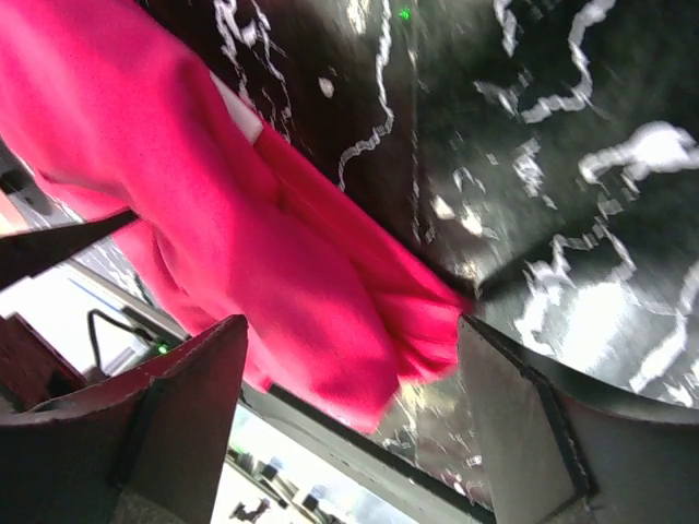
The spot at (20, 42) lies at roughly 13.1 centimeters from the camera.
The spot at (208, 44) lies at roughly 13.7 centimeters from the camera.
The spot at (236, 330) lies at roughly 13.6 centimeters from the camera.
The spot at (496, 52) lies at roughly 9.0 centimeters from the camera.
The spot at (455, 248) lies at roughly 13.7 centimeters from the camera.
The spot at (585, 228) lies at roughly 10.6 centimeters from the camera.
